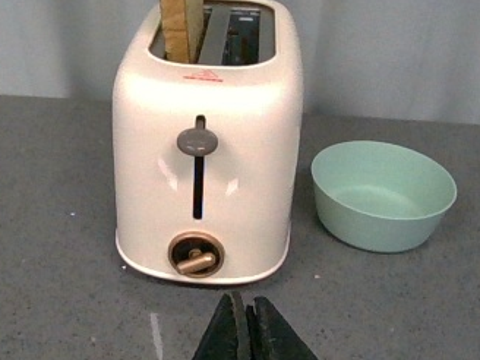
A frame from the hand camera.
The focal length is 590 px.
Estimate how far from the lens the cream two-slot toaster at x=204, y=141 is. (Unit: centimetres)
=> 33.7 cm or so.
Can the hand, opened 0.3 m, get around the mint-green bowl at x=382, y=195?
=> yes
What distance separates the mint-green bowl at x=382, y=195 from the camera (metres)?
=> Approximately 0.544 m.
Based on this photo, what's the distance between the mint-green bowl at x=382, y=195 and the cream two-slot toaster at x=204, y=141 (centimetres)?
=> Just about 27.1 cm.
